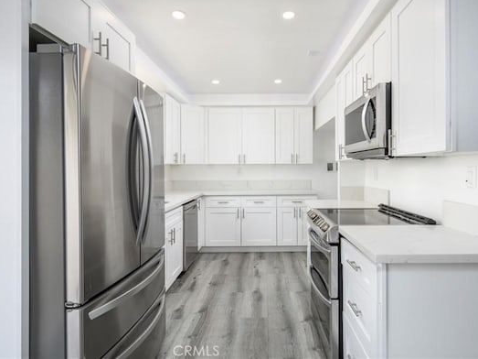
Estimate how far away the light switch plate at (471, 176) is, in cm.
147.0
